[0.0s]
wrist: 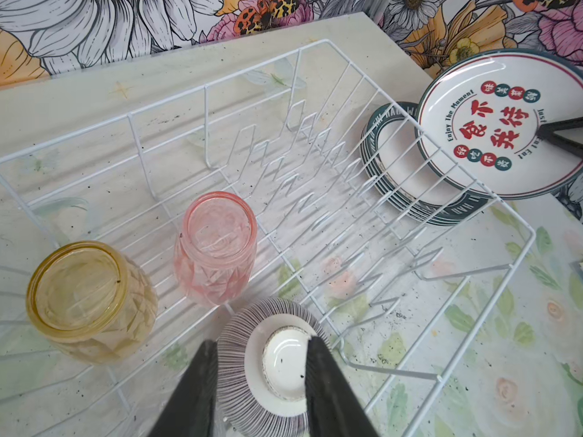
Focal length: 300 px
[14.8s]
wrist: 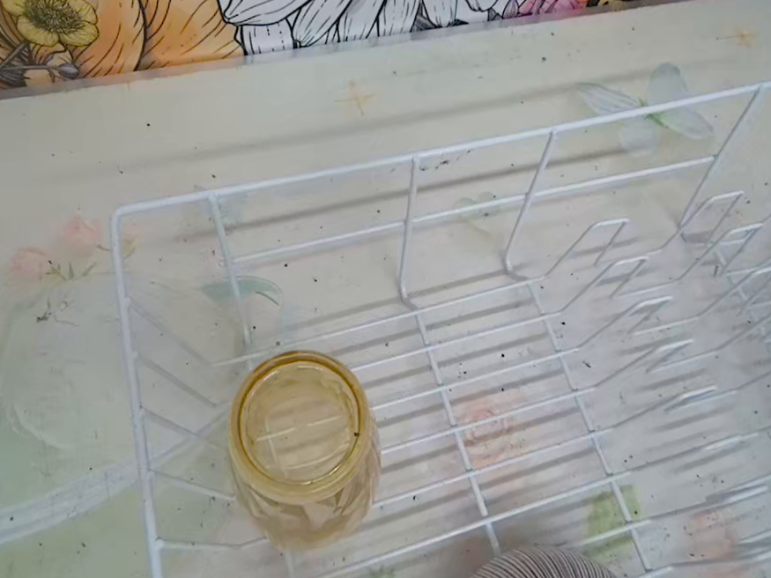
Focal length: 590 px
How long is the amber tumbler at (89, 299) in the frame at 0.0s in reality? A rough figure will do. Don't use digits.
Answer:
Ninety-nine millimetres
